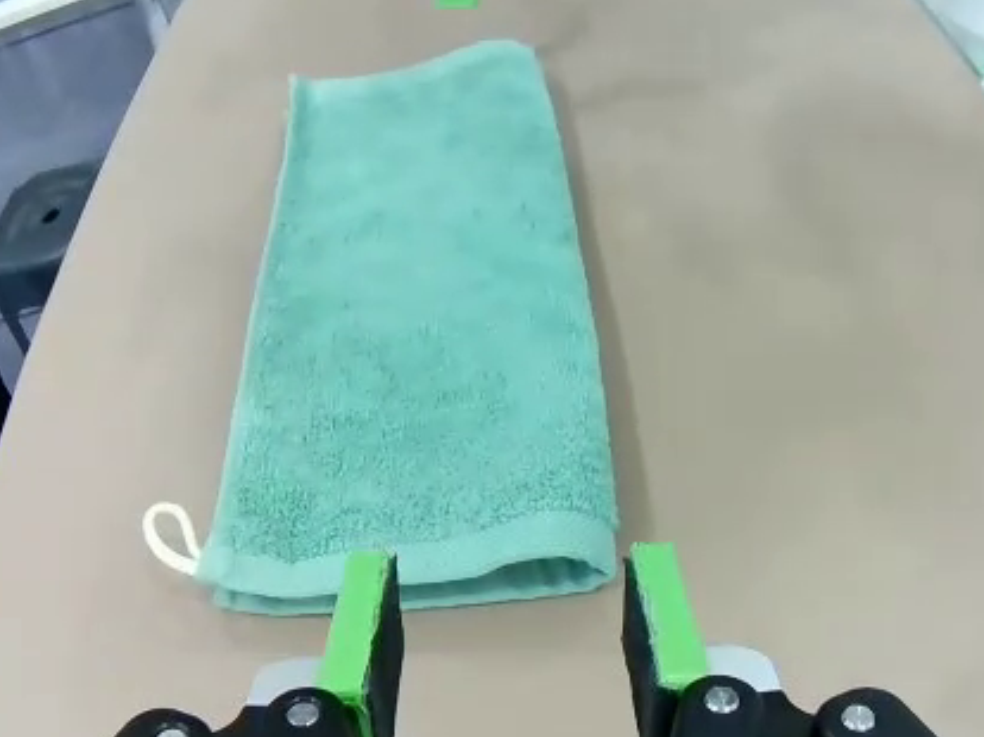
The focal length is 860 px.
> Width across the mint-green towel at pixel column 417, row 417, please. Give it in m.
Approx. 0.170 meters
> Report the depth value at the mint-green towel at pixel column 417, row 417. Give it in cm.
Approx. 38.2 centimeters
